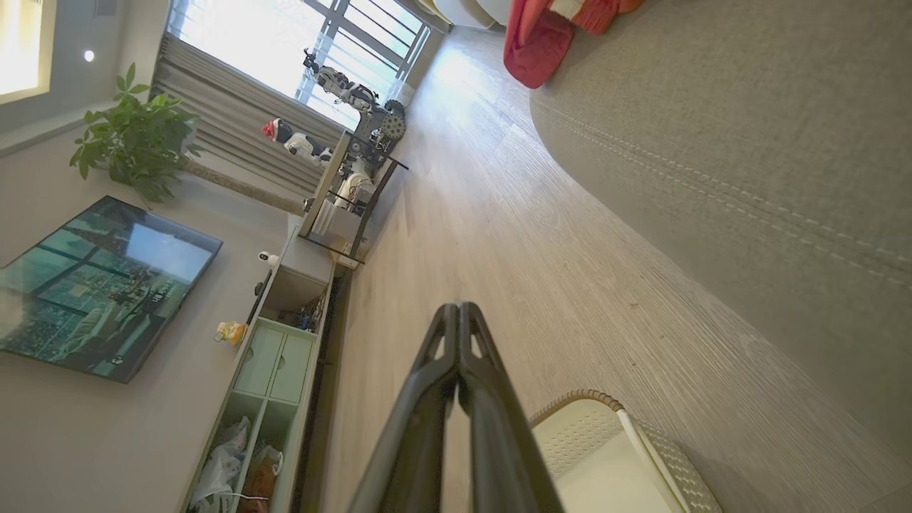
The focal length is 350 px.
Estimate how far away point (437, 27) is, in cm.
312.1
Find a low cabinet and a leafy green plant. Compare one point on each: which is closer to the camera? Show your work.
Low cabinet: pixel (278, 364), depth ≈ 174.4 cm
Leafy green plant: pixel (135, 143), depth ≈ 288.4 cm
Compare the depths: 174.4 < 288.4
Closer to the camera: low cabinet
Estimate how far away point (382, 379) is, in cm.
139.6
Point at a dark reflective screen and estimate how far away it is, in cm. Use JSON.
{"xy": [106, 284], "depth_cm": 195.7}
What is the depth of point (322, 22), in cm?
320.9
